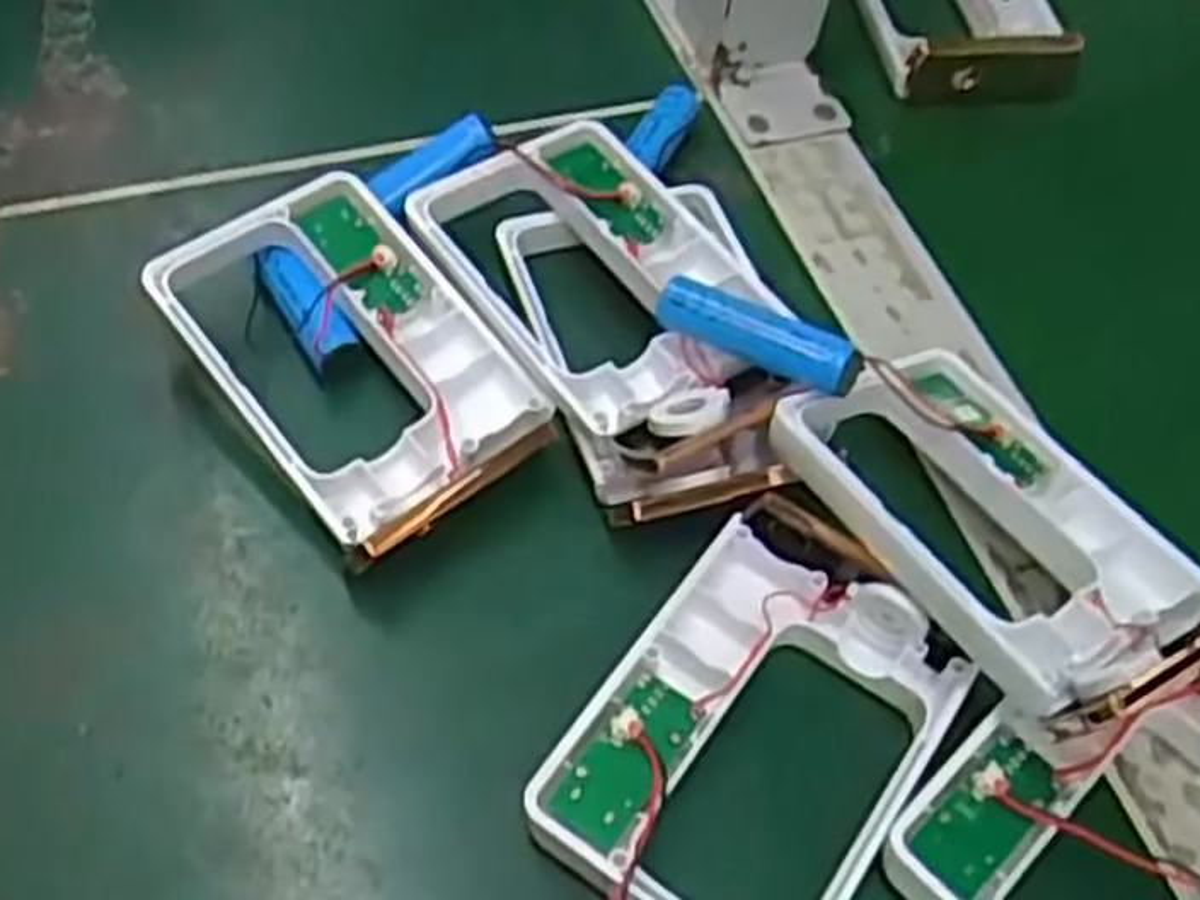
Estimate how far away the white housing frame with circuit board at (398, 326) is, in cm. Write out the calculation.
Opposite edges: (240, 214), (463, 500)
True span ~ 9.5 cm
Span in the image = sqrt((463 - 240)**2 + (500 - 214)**2) = 363 px
Focal length ~ 1270 px
Distance from the camera = focal length * true span / span in the image = 1270 * 9.5 / 363 = 33.2 cm
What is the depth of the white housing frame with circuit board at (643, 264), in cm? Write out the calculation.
Opposite edges: (509, 151), (723, 382)
True span ~ 8.5 cm
Span in the image = sqrt((723 - 509)**2 + (382 - 151)**2) = 315 px
Distance from the camera = focal length * true span / span in the image = 1270 * 8.5 / 315 = 34.3 cm
